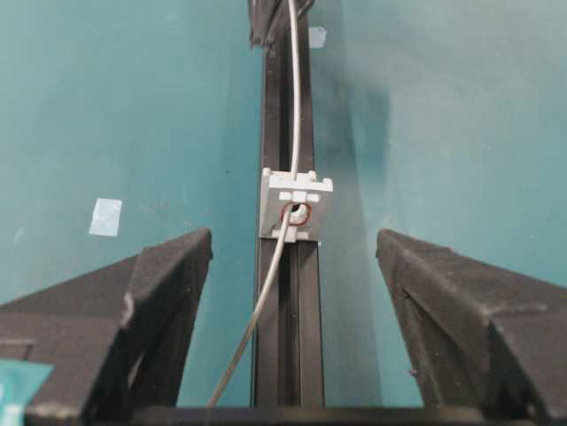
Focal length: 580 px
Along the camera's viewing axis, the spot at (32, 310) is 0.09 m out.
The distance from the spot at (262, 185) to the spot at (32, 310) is 0.11 m.
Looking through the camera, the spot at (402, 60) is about 0.32 m away.
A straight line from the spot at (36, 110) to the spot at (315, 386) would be 0.18 m long.
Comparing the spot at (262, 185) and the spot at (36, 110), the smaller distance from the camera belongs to the spot at (262, 185).
